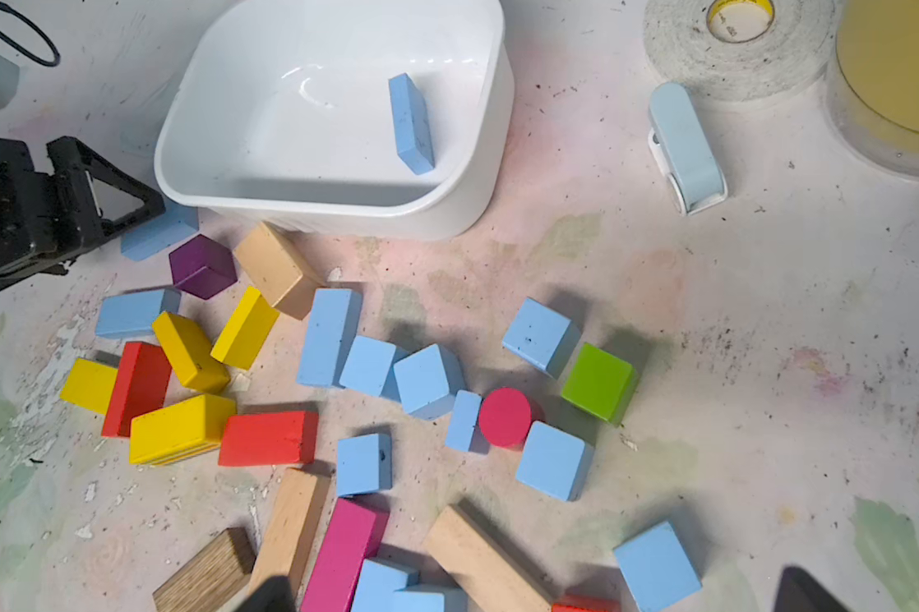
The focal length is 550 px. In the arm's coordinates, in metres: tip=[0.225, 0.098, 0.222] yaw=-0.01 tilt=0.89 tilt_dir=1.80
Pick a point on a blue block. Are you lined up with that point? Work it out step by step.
Blue block: pixel (653, 562)
Where the gripper would land if lowered vertically: (636, 551)
Gap right in the picture ≈ 0.008 m
Gap up in the picture ≈ -0.004 m
Picture right, in the arm's axes = (cos(yaw), sin(yaw)) = (cos(-0.01), sin(-0.01)) = (1.000, -0.010)
Picture up, in the arm's axes = (-sin(yaw), cos(yaw)) = (0.010, 1.000)
Move = gap right · picture right + gap up · picture up = 0.008 · (1.000, -0.010) + (-0.004) · (0.010, 1.000) = (0.008, -0.004) m
New position = tip + move = (0.225, 0.098) + (0.008, -0.004) = (0.233, 0.094) m
Length of the move = √(0.008² + (-0.004)²) = 0.009 m
Lined up (within 0.02 m)? 0.009 < 0.02, so yes
